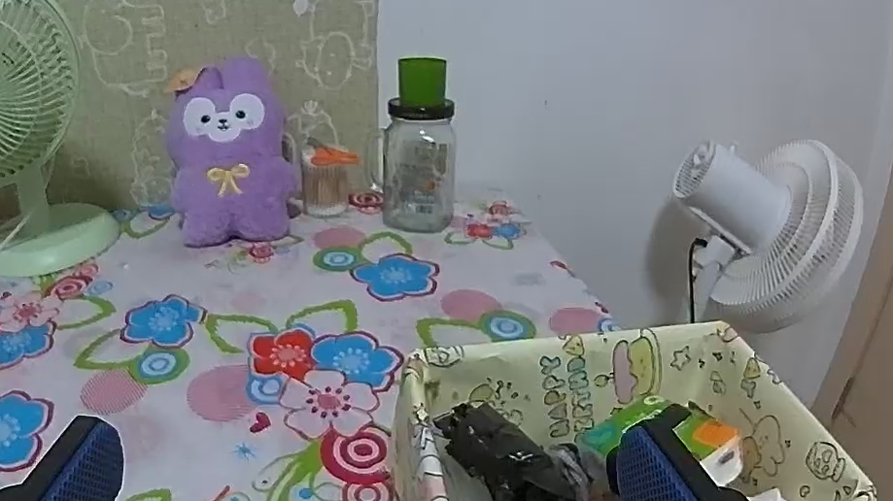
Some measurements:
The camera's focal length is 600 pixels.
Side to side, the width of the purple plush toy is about 12.3 cm.
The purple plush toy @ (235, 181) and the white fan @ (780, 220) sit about 69.0 cm from each other.
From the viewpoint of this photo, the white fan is 66.0 cm away.
